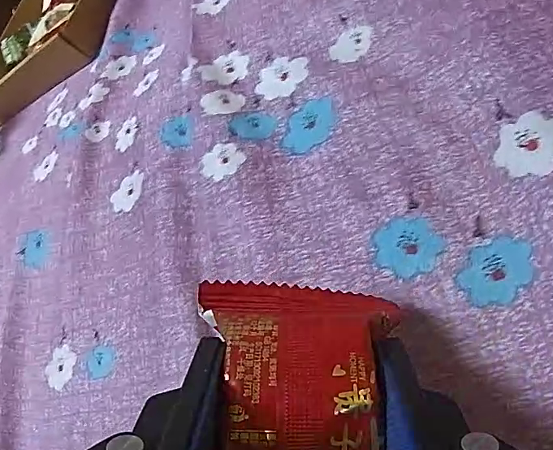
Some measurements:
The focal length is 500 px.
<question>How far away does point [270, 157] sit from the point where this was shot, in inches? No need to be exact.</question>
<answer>About 8 inches</answer>
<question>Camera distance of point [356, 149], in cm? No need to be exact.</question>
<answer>About 18 centimetres</answer>
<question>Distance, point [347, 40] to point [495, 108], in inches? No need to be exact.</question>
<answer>About 3 inches</answer>
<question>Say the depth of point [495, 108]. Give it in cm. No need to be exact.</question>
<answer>About 15 centimetres</answer>
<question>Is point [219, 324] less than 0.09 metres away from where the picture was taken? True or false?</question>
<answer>False</answer>
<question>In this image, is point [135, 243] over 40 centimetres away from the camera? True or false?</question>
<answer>False</answer>
